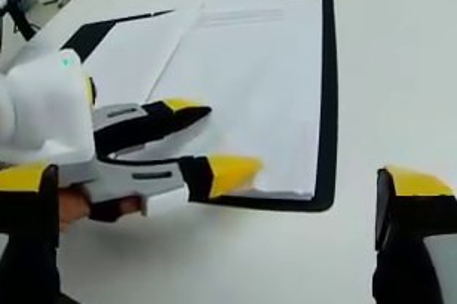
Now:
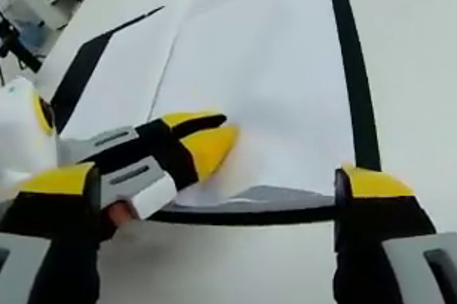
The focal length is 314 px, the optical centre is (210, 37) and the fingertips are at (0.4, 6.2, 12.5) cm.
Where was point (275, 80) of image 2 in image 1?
[263, 99]
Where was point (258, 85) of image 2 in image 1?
[249, 98]
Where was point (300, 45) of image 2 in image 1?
[289, 74]
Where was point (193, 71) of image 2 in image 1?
[193, 75]
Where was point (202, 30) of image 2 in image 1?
[205, 41]
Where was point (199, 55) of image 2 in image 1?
[199, 62]
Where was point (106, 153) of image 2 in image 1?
[116, 122]
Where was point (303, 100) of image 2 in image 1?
[283, 118]
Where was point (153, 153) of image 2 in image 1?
[159, 137]
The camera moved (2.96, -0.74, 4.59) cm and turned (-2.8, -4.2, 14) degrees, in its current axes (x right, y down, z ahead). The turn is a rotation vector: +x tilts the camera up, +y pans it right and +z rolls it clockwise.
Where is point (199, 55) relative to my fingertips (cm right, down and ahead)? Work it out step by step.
In image 1: (199, 62)
Lens distortion: small
With the camera's turn undone = (199, 62) rotated by (2.8, 4.2, -14) degrees = (226, 46)
Disparity in x = 226 - 199 = 27 px
Pixels from centre = 226 - 210 = 16 px
Depth = (focal length * move right - pixels from centre * move ahead) / disparity = (314 * 2.96 - 16 * 4.59) / 27 = (929.44 - 73.44) / 27 = 856 / 27 = 31.7 cm
Right of the camera = (x - centre x) * depth / focal length = (199 - 210) * 31.7 / 314 = -1.1 cm
Down from the camera = (y - centre y) * depth / focal length = (55 - 37) * 31.7 / 314 = 1.8 cm
From the fingertips = (right, down, depth) - fingertips = (-1.1, 1.8, 31.7) - (0.4, 6.2, 12.5) = (-1.5, -4.4, 19.2) cm
Would closing now pinch that exact spot? no
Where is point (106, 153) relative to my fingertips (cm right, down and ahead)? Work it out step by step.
In image 1: (116, 122)
Lens distortion: too large to triangulate
Depth: about 20.2 cm
Right of the camera: about -7.4 cm
Down from the camera: about 8.2 cm
From the fingertips = (right, down, depth) - fingertips = (-7.4, 8.2, 20.2) - (0.4, 6.2, 12.5) = (-7.8, 2.0, 7.7) cm
Would closing now pinch that exact spot? no
